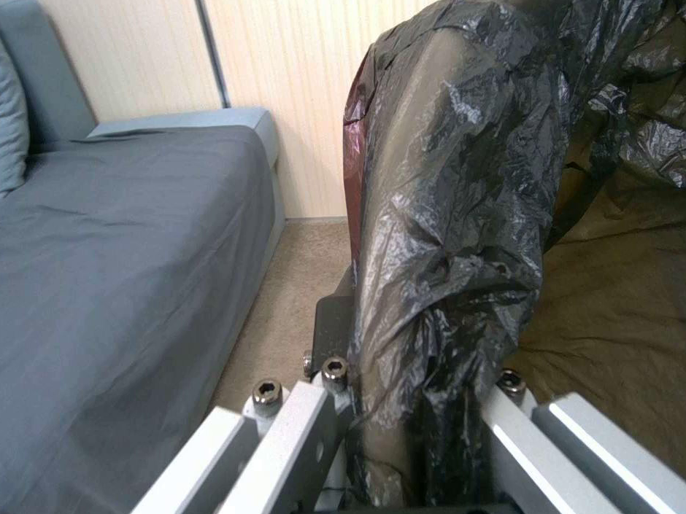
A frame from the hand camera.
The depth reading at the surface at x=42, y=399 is 0.406m.
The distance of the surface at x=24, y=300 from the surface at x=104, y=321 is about 0.160m.
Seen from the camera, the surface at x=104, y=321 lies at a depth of 0.484m.
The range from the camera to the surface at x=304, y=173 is 1.050m.
